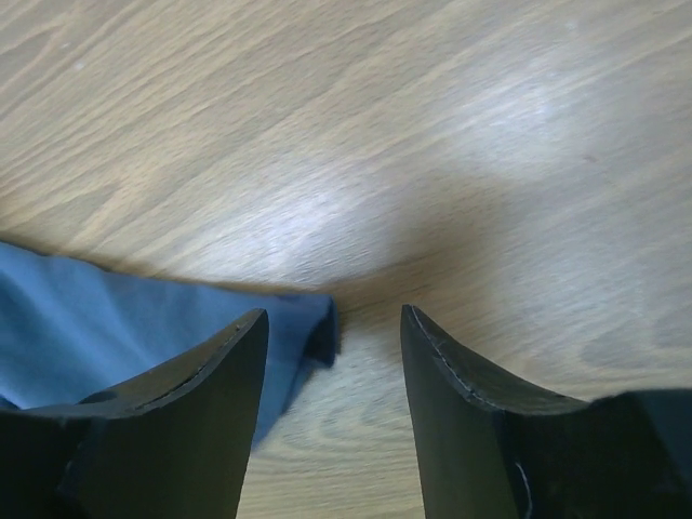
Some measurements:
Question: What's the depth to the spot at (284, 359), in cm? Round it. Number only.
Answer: 18

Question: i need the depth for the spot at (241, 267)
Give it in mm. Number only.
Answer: 182

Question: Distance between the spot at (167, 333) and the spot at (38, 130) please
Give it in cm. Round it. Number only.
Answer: 11

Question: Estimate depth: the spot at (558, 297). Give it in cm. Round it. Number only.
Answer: 15

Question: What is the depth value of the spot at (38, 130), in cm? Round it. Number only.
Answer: 20

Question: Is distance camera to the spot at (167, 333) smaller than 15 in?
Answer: Yes.

